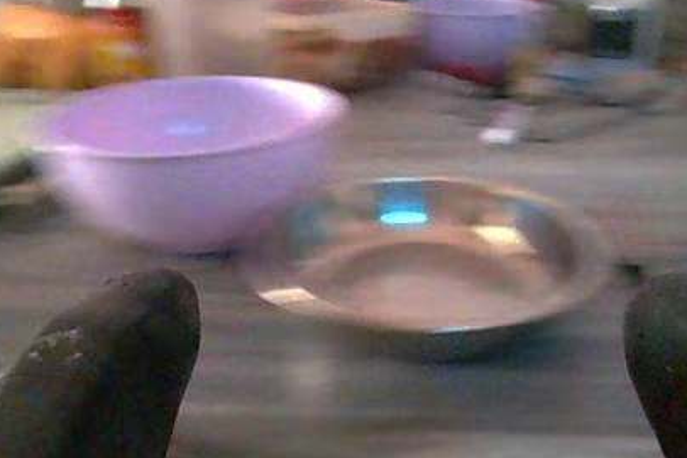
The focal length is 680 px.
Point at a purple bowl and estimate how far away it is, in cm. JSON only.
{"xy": [173, 163], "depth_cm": 28.4}
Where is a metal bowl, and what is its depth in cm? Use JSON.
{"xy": [437, 267], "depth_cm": 31.8}
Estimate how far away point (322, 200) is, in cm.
32.7
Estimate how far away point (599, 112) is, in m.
0.563
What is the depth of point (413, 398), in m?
0.247
